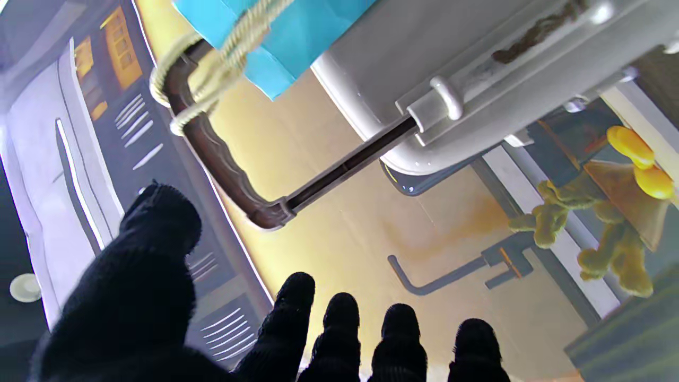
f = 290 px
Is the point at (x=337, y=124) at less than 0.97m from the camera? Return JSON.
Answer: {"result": true}
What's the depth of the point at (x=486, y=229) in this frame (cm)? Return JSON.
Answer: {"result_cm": 34.2}
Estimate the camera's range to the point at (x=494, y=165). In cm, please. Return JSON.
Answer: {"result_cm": 34.3}
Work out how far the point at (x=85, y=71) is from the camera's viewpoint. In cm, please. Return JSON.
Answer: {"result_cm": 59.5}
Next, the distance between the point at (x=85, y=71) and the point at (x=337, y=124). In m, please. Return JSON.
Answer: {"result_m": 0.569}
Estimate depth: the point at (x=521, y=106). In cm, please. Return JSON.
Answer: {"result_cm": 13.4}
